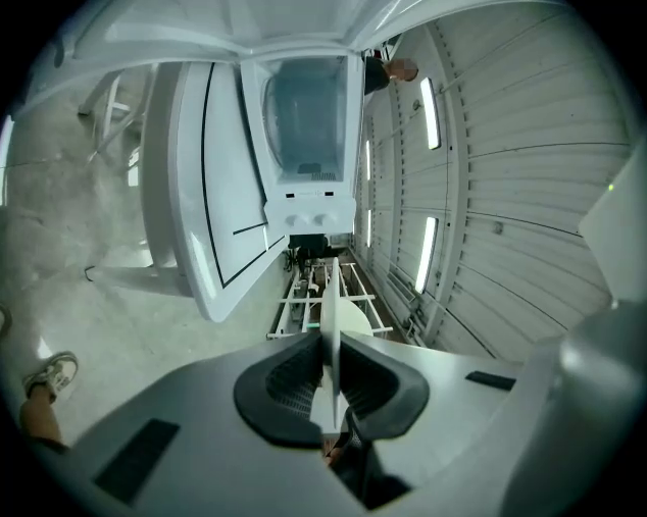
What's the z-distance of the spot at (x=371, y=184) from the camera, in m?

4.55m

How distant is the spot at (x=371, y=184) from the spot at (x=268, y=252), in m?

5.02m

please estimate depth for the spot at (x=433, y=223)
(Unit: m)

1.90m

